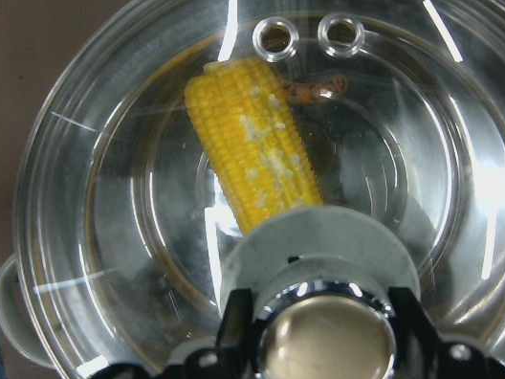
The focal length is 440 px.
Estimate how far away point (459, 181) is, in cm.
26.5
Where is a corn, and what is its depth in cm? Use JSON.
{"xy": [239, 113], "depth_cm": 22.2}
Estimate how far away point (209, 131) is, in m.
0.226
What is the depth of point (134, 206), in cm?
25.0
